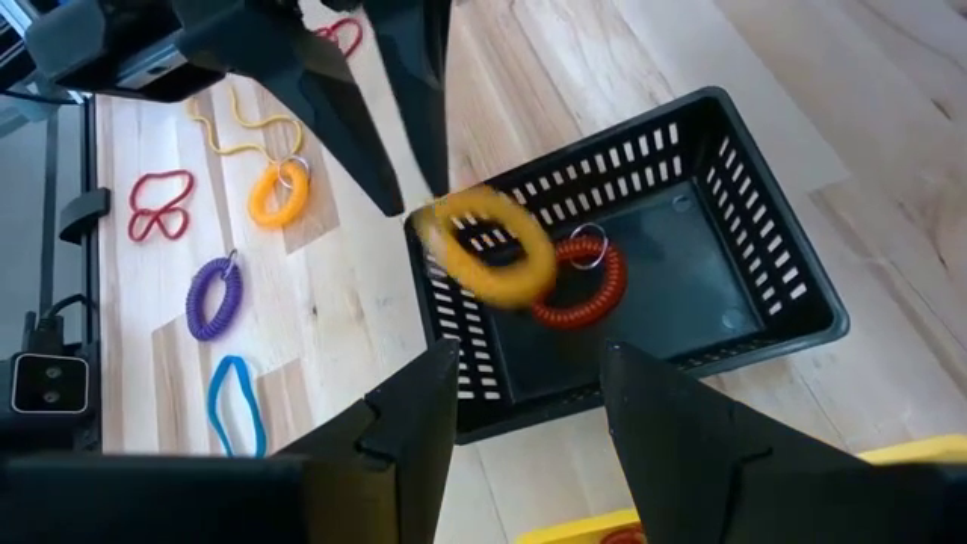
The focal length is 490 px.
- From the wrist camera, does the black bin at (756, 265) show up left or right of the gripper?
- right
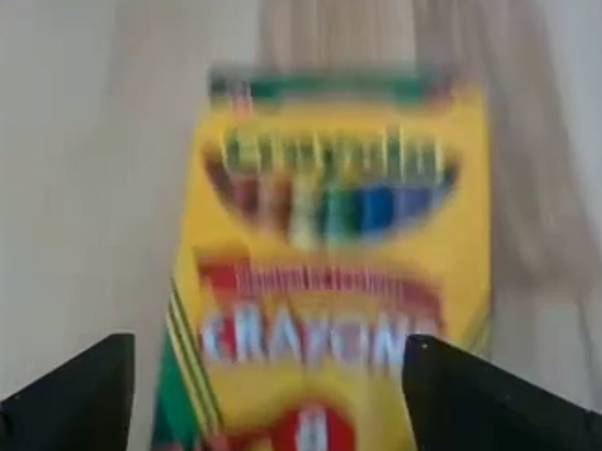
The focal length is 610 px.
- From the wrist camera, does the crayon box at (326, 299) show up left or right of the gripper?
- right
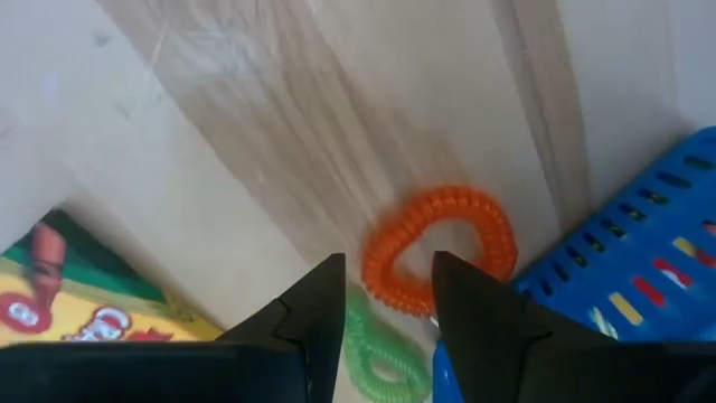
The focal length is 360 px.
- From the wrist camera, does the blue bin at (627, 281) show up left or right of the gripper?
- right
